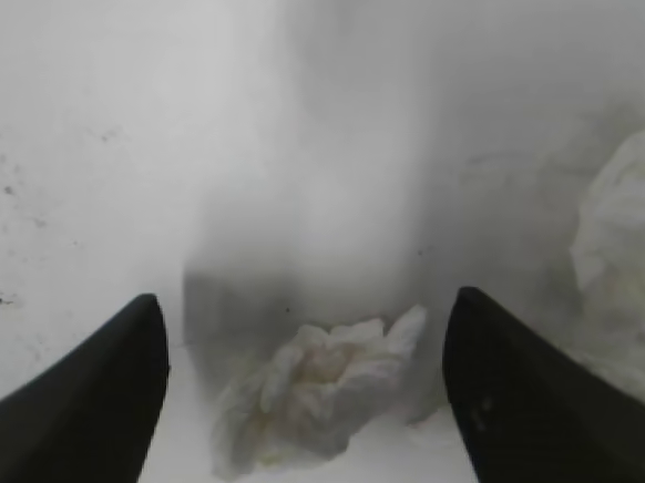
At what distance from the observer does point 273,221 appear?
11.9 cm

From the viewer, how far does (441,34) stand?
4.18 inches

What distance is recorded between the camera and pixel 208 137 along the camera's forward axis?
0.372 ft

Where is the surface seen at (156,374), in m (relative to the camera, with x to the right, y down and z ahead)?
(-0.034, 0.028, 0.114)

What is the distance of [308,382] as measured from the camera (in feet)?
0.422

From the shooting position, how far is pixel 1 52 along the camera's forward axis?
0.354ft

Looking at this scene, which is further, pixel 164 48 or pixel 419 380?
pixel 419 380

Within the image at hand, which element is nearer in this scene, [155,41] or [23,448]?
[23,448]

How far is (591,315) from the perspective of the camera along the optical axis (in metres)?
0.124

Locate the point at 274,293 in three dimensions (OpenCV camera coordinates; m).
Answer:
(-0.011, 0.012, 0.125)

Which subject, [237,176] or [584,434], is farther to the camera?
[237,176]

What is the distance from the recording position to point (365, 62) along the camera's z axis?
0.354ft

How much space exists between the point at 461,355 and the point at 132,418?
0.064 metres

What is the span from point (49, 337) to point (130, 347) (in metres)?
0.043

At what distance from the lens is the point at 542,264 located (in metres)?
0.122

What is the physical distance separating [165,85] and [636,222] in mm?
103

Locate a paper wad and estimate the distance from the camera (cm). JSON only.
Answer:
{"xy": [316, 393], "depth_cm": 12.8}

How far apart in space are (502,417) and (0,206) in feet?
0.362
